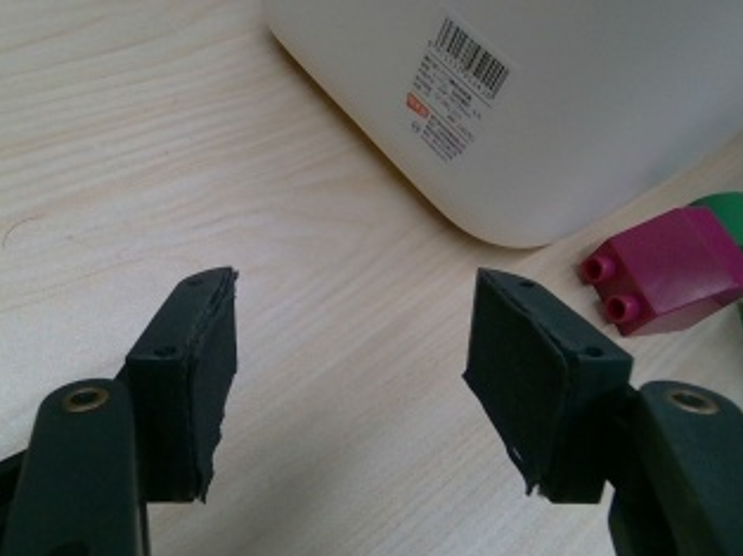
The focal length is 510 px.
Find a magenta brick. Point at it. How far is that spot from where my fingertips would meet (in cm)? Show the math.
Where the fingertips would meet: at (358, 313), depth ≈ 11.2 cm
Magenta brick: at (668, 270), depth ≈ 16.2 cm
Ahead = object depth - fingertip depth = 16.2 - 11.2 = 5.0 cm
Right of the fingertips ≈ 10.4 cm
Down from the fingertips ≈ -1.0 cm
Distance = sqrt(ahead^2 + right^2 + down^2) = sqrt(5.0^2 + 10.4^2 + (-1.0)^2) = 11.6 cm
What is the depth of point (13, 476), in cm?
6.5
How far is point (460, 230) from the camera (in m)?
0.185
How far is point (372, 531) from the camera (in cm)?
12.4
